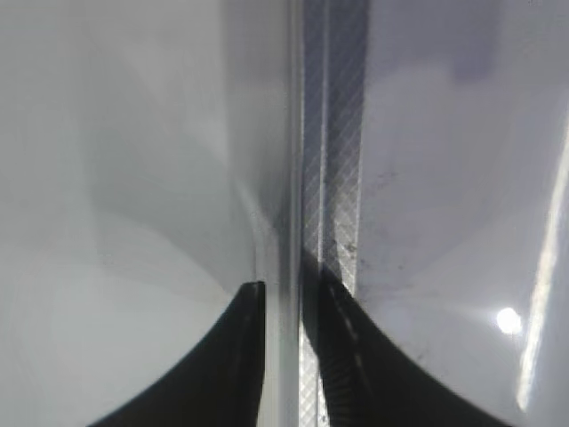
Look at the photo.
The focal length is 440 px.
In the plane normal to the approach direction, the tool must move to align with the metal frame rail near (333, 133) by 10 mm right and 51 mm up.
Counting only the direction the gripper points, the metal frame rail near (333, 133) is ahead of the jaw tips by 12 mm.
